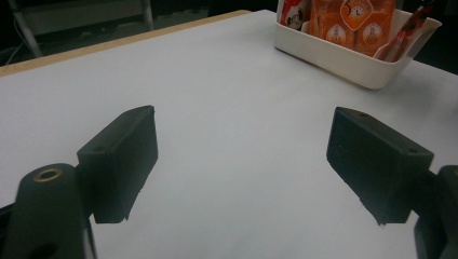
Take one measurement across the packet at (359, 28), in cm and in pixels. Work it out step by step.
Physical span: about 13.5 cm
Edge pixels: (310, 28), (389, 28)
Span in pixels = 389 - 310 = 79 px
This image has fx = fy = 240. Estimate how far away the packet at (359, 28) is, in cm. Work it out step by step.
Depth = focal length * physical span / span in pixels = 240 * 13.5 / 79 = 41.0 cm
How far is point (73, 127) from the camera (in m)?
0.267
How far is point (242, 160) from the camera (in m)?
0.252
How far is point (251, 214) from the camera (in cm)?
20.8
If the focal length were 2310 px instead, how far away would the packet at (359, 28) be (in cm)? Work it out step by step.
Depth = focal length * physical span / span in pixels = 2310 * 13.5 / 79 = 394.7 cm
